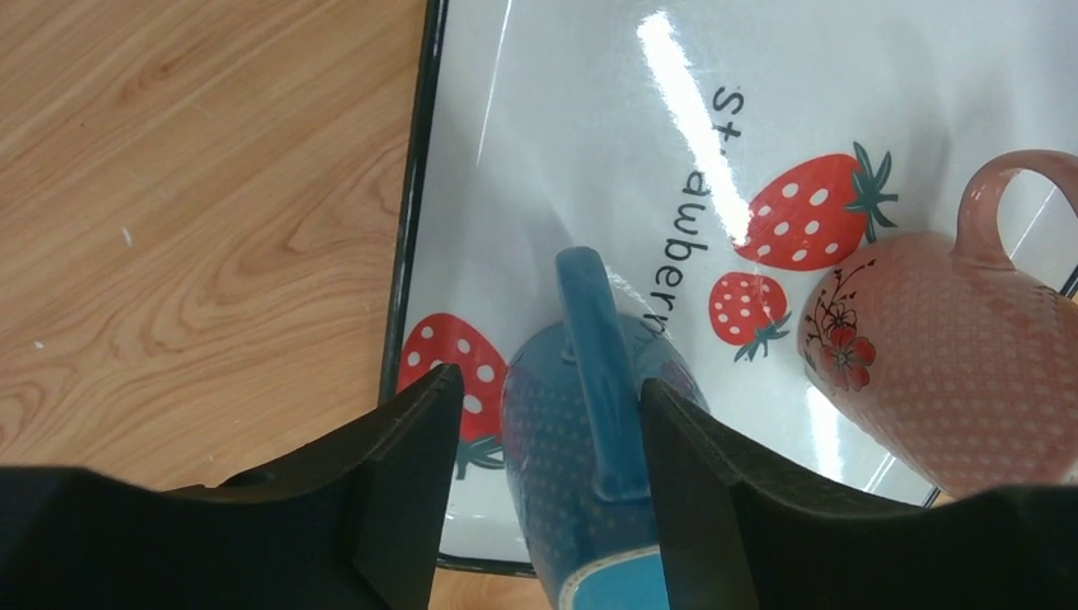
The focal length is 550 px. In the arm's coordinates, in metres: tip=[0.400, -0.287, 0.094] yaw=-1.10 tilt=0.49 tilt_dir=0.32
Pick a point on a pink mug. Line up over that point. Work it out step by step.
Pink mug: pixel (937, 336)
Going straight down, the gripper lands at: (535, 286)
Offset right in the image ~ 0.127 m
Offset up in the image ~ 0.001 m
Image right, in the arm's axes = (cos(yaw), sin(yaw)) = (cos(-1.10), sin(-1.10)) = (0.454, -0.891)
Image up, in the arm's axes = (-sin(yaw), cos(yaw)) = (0.891, 0.454)
Move = offset right * image right + offset up * image up = 0.127 * (0.454, -0.891) + 0.001 * (0.891, 0.454) = (0.059, -0.113) m
Target = tip + move = (0.400, -0.287) + (0.059, -0.113) = (0.459, -0.400) m
Distance to move = sqrt(0.059**2 + (-0.113)**2) = 0.127 m
Lined up to begin with (within 0.02 m)? 0.127 >= 0.02, so no
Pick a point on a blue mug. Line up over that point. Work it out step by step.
Blue mug: pixel (581, 365)
Going straight down, the gripper lands at: (535, 286)
Offset right in the image ~ 0.011 m
Offset up in the image ~ 0.000 m
Image right, in the arm's axes = (cos(yaw), sin(yaw)) = (cos(-1.10), sin(-1.10)) = (0.454, -0.891)
Image up, in the arm's axes = (-sin(yaw), cos(yaw)) = (0.891, 0.454)
Move = offset right * image right + offset up * image up = 0.011 * (0.454, -0.891) + 0.000 * (0.891, 0.454) = (0.005, -0.010) m
Target = tip + move = (0.400, -0.287) + (0.005, -0.010) = (0.405, -0.297) m
Distance to move = sqrt(0.005**2 + (-0.010)**2) = 0.011 m
Lined up to begin with (within 0.02 m)? 0.011 < 0.02, so yes
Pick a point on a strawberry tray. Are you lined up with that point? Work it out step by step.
Strawberry tray: pixel (645, 130)
Going straight down, the gripper lands at: (535, 286)
Offset right in the image ~ 0.039 m
Offset up in the image ~ 0.060 m
Image right, in the arm's axes = (cos(yaw), sin(yaw)) = (cos(-1.10), sin(-1.10)) = (0.454, -0.891)
Image up, in the arm's axes = (-sin(yaw), cos(yaw)) = (0.891, 0.454)
Move = offset right * image right + offset up * image up = 0.039 * (0.454, -0.891) + 0.060 * (0.891, 0.454) = (0.071, -0.008) m
Target = tip + move = (0.400, -0.287) + (0.071, -0.008) = (0.471, -0.295) m
Distance to move = sqrt(0.071**2 + (-0.008)**2) = 0.071 m
Lined up (within 0.02 m)? 0.071 >= 0.02, so no
